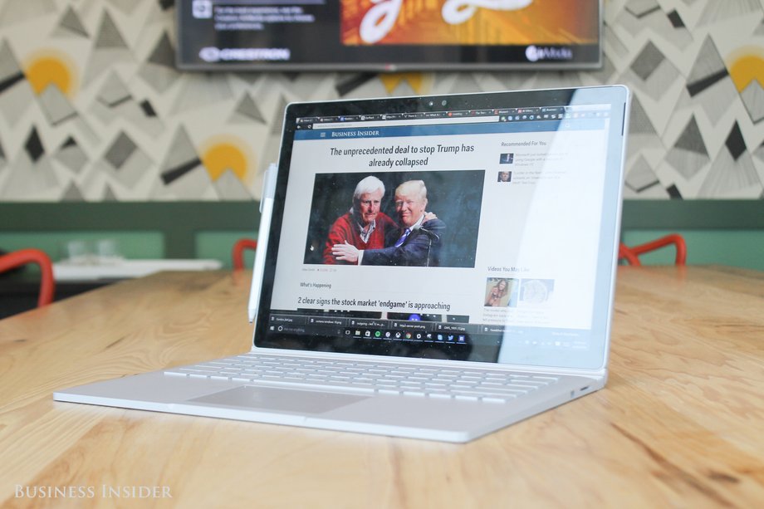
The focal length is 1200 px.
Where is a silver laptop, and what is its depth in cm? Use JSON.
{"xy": [423, 269], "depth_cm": 96.2}
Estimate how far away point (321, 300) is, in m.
0.994
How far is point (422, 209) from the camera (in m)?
0.972
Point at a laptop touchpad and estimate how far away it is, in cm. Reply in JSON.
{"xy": [278, 398], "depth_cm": 79.9}
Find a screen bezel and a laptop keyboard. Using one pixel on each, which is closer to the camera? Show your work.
Screen bezel: at (479, 102), depth ≈ 98.6 cm
Laptop keyboard: at (370, 376), depth ≈ 86.6 cm
Comparison: 86.6 < 98.6
Answer: laptop keyboard
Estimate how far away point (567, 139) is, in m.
0.937
